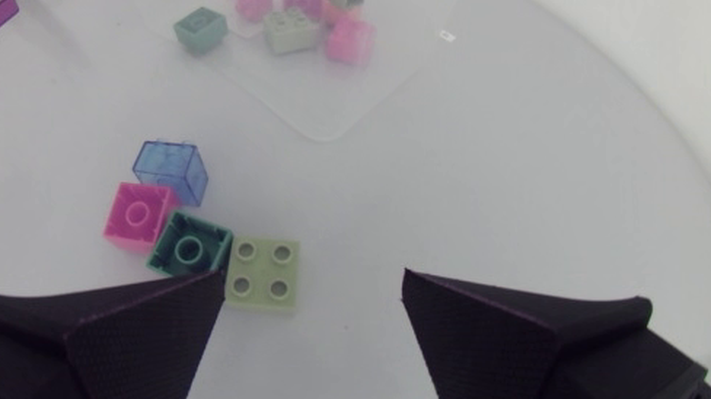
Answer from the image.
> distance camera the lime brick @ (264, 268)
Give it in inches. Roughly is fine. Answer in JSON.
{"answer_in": 5}
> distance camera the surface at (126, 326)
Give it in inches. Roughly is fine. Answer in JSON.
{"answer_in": 2}
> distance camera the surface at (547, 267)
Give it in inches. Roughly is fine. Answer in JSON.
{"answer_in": 7}
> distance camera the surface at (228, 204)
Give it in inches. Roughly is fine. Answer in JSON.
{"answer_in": 7}
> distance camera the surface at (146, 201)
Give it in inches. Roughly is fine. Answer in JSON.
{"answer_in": 6}
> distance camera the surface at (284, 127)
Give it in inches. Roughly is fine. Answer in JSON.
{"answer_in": 8}
